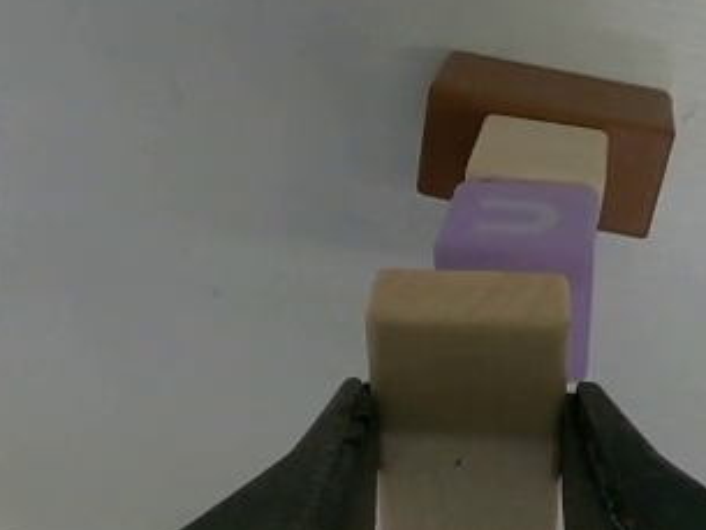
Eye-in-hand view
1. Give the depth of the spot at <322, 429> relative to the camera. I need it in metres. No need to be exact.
~0.12 m.
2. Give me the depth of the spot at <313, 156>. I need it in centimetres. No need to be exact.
~27 cm.
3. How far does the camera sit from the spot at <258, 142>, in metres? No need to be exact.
~0.27 m.
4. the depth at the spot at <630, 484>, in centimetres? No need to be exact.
~9 cm.
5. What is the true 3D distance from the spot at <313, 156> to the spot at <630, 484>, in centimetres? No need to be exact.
~19 cm.
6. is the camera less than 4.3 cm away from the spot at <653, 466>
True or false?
False.
